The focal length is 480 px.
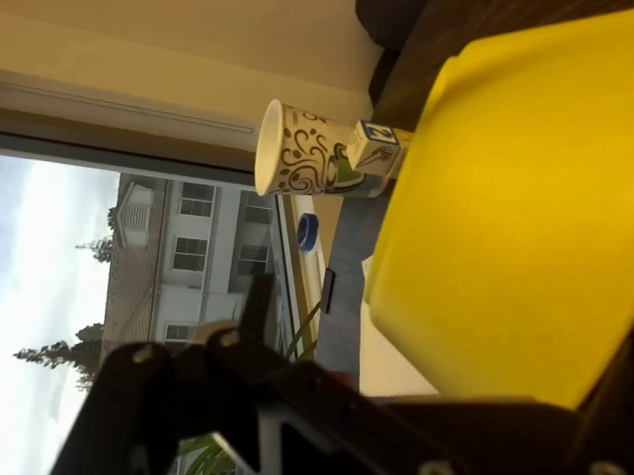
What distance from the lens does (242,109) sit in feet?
4.72

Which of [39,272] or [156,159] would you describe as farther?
[156,159]

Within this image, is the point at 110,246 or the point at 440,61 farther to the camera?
the point at 110,246

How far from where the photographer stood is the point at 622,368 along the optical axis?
0.329 feet

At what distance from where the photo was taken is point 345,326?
50.9 cm

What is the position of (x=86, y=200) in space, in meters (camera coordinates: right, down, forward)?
(-0.629, -0.100, 1.321)

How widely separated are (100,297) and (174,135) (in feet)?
1.68

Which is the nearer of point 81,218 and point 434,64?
point 434,64

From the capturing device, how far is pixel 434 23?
41.3 centimetres

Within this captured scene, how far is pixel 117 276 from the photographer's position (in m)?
1.27

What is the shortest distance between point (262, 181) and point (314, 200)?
796 millimetres

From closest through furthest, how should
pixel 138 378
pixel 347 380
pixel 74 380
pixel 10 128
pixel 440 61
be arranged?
pixel 138 378, pixel 440 61, pixel 347 380, pixel 74 380, pixel 10 128

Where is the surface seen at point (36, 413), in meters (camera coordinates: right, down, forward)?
(-0.594, 0.374, 1.022)

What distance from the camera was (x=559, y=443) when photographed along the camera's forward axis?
8.5 centimetres

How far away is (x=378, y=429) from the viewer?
78 mm

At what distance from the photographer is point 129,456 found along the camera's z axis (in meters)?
0.08

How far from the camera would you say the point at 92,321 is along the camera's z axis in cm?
117.8

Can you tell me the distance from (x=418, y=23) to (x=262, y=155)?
7.33 inches

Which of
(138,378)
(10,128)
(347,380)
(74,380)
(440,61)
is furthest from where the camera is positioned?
(10,128)

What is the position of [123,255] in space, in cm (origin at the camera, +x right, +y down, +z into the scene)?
(-52.3, 4.9, 130.8)

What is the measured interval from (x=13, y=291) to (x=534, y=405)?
4.169 feet

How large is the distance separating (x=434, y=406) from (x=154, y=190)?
1426mm

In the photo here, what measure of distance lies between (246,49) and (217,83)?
16.0cm
